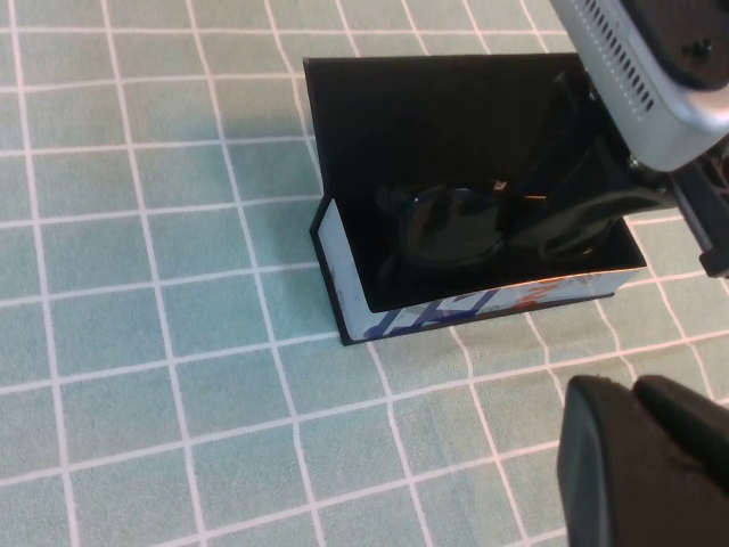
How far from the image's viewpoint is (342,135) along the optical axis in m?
0.335

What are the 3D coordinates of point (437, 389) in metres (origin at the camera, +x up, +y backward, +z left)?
(-0.053, -0.343, -0.039)

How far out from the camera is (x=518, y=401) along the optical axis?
0.352 meters

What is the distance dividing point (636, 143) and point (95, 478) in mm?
240

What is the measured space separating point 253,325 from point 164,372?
4.7 cm

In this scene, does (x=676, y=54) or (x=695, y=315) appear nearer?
(x=676, y=54)

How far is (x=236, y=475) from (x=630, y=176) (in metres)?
0.202

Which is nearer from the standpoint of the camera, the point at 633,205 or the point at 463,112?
the point at 633,205

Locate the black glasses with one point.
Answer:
(456, 228)

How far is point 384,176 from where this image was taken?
338 millimetres

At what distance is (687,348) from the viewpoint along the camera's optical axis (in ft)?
1.299

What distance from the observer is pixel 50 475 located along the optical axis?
281 millimetres

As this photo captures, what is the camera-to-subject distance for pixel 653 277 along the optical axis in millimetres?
412

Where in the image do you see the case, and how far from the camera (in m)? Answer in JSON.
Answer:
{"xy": [342, 274], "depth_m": 0.337}

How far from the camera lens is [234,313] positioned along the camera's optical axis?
0.333 metres

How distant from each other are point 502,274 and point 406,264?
0.166 ft

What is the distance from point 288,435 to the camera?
31.3 centimetres

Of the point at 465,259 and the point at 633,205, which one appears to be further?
the point at 465,259

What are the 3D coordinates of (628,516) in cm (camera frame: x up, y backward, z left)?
(-2.3, -6.8, -2.6)
